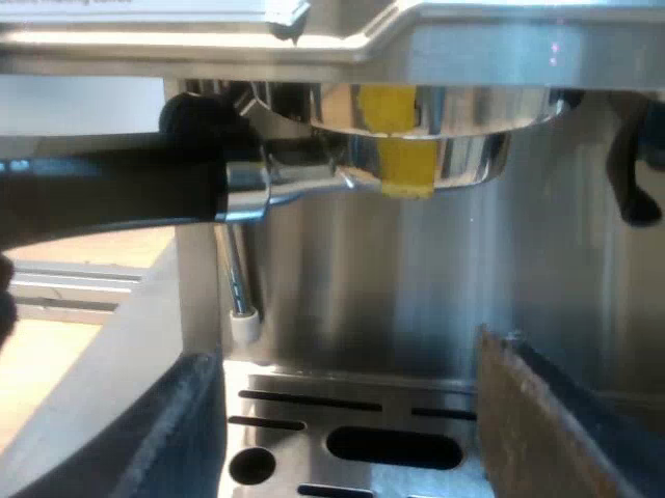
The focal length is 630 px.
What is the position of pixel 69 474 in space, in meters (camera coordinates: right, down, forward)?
(-0.031, 0.024, 0.072)

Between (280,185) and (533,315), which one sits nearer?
(280,185)

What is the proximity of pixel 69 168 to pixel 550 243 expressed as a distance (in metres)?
0.182

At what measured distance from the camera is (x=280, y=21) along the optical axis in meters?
0.120

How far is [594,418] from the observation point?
84 millimetres

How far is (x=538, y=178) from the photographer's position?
247mm

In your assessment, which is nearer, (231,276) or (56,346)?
(231,276)

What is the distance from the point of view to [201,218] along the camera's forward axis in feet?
0.615

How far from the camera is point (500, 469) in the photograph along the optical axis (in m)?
0.108

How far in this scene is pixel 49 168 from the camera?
160 millimetres

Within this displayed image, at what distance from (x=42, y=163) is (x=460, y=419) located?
196 mm

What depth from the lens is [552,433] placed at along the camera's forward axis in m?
0.087

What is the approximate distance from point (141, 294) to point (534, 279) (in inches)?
8.79

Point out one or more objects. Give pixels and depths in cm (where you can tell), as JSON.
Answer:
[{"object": "slotted tray", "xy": [312, 400], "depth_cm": 28.7}, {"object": "steam wand", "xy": [237, 281], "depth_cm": 28.5}, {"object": "holder", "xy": [415, 146], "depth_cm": 17.7}, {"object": "machine", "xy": [468, 52]}]

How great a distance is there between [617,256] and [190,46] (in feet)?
0.654

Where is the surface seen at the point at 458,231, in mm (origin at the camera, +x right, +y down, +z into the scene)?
(48, -12, 260)

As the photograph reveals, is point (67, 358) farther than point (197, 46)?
Yes

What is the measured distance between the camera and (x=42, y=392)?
37.4 cm
